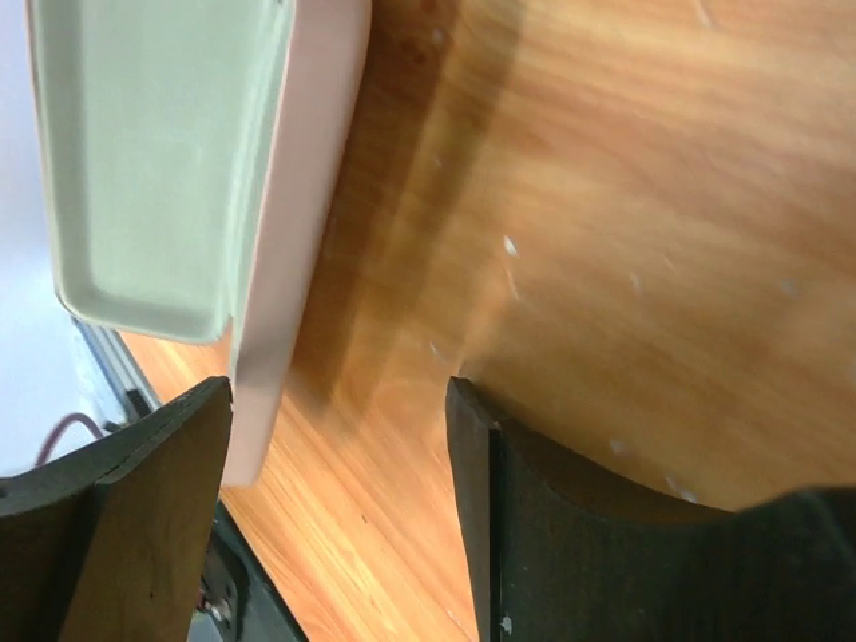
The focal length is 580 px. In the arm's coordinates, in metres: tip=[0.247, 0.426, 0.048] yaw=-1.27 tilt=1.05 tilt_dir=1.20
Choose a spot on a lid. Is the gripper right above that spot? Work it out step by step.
Lid: at (158, 72)
Where the gripper would land: (417, 369)
Error right in the picture ~ -0.069 m
Error up in the picture ~ 0.082 m
Picture right, in the arm's axes = (cos(yaw), sin(yaw)) = (cos(-1.27), sin(-1.27)) = (0.296, -0.955)
Picture up, in the arm's axes = (-sin(yaw), cos(yaw)) = (0.955, 0.296)
Move = error right * picture right + error up * picture up = -0.069 * (0.296, -0.955) + 0.082 * (0.955, 0.296) = (0.058, 0.090) m
New position = tip + move = (0.247, 0.426) + (0.058, 0.090) = (0.305, 0.516) m
Length of the move = sqrt(0.058**2 + 0.090**2) = 0.107 m
Lined up (within 0.02 m)? 0.107 >= 0.02, so no
